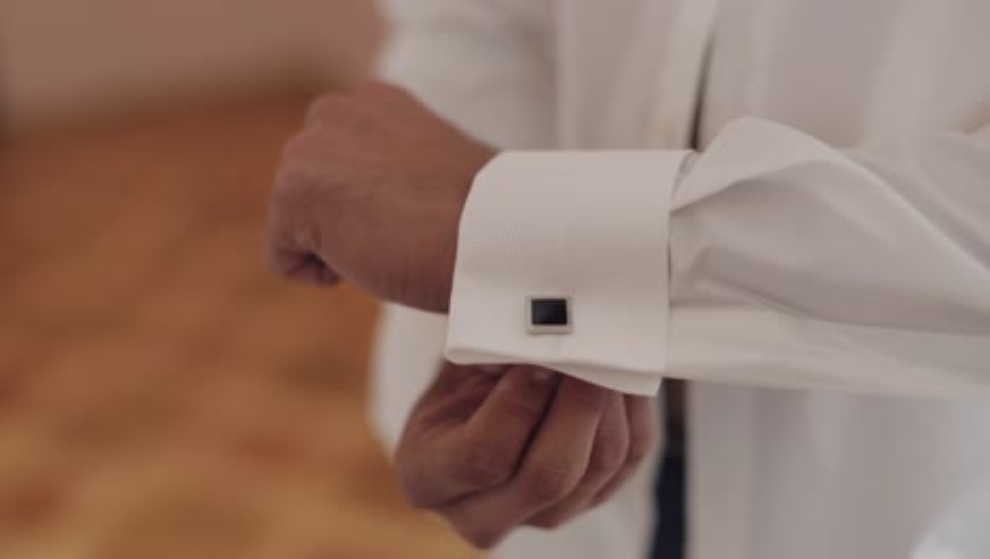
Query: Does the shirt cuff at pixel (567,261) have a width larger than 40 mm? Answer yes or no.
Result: Yes
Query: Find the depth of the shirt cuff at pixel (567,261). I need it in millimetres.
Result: 857 mm
